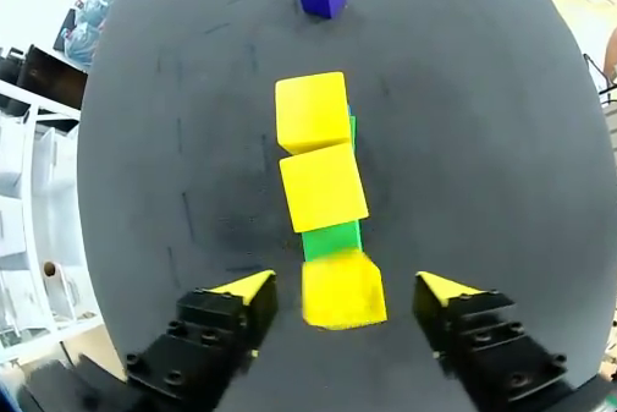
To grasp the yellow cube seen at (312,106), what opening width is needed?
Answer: approx. 3.0cm
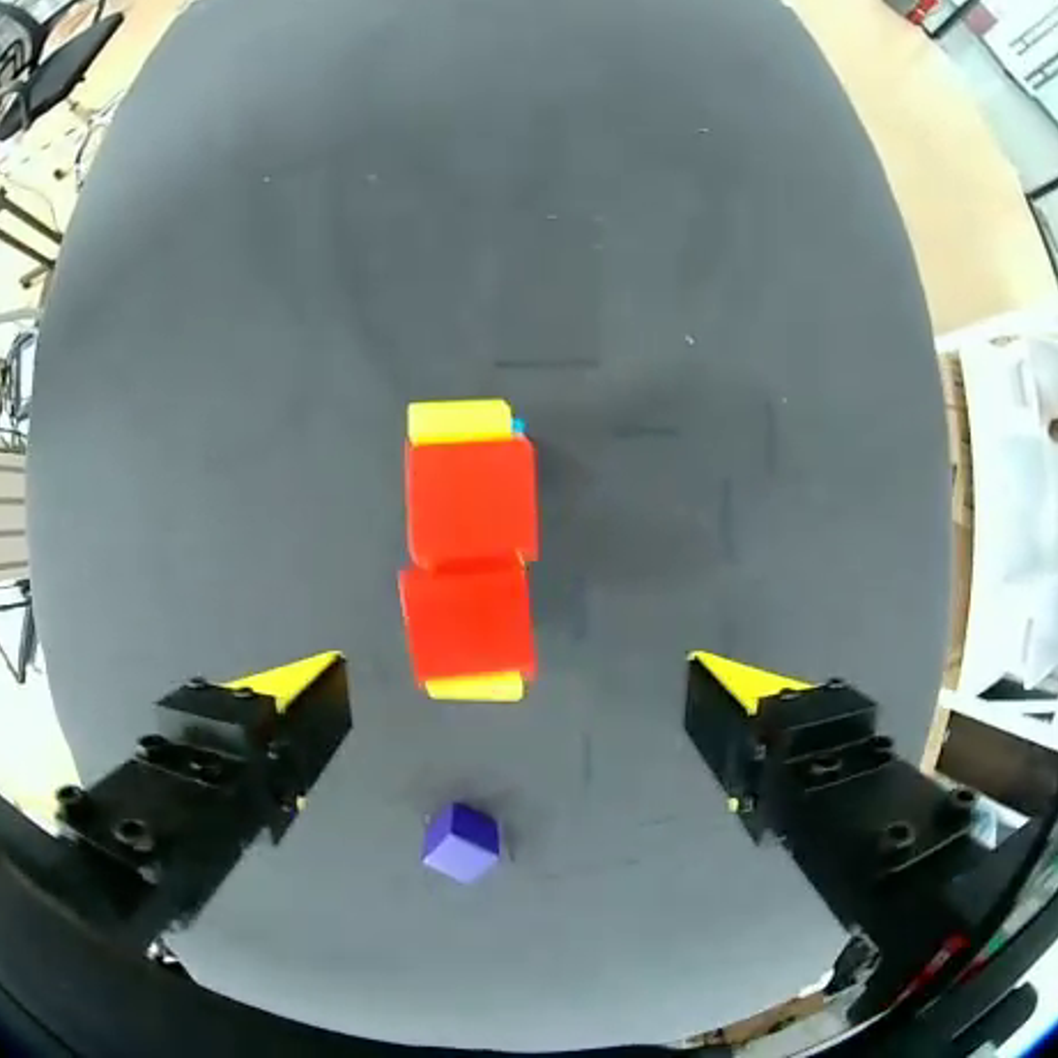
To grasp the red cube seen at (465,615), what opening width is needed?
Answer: approx. 3.0cm
